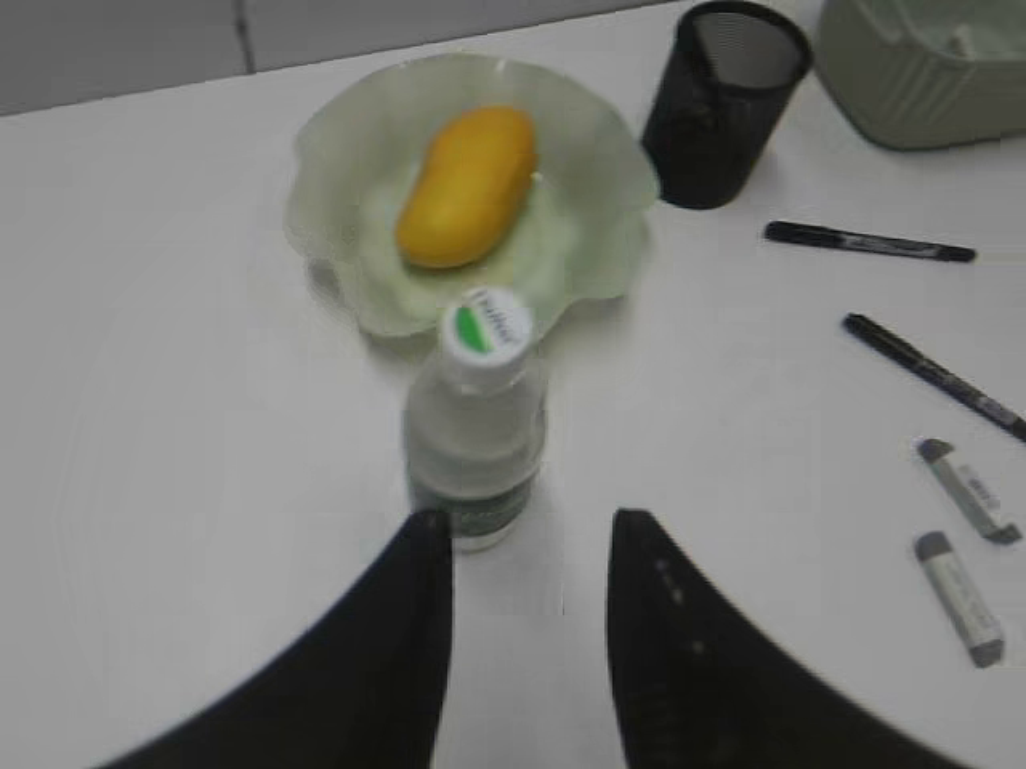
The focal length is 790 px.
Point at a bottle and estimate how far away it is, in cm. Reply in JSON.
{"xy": [475, 401], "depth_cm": 28.4}
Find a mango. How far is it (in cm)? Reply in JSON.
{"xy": [465, 201], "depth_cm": 44.7}
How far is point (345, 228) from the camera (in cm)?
46.1
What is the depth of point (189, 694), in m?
0.350
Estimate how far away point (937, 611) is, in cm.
39.6
